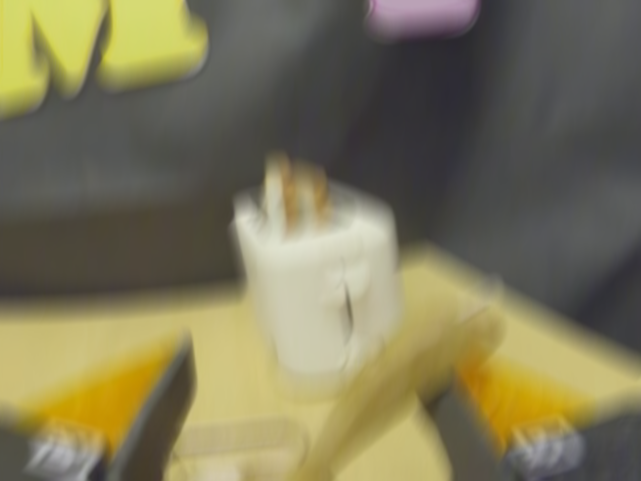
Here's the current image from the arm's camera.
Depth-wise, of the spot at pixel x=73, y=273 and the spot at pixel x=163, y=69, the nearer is the spot at pixel x=163, y=69.
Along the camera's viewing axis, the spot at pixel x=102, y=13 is 43.9cm out.
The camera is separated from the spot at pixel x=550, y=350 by 34.8cm.
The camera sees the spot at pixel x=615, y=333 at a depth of 55.8cm.
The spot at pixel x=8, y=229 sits 51.4cm from the camera.
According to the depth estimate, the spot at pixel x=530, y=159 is 53.6cm from the camera.
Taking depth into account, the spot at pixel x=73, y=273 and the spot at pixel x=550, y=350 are 60.7cm apart.
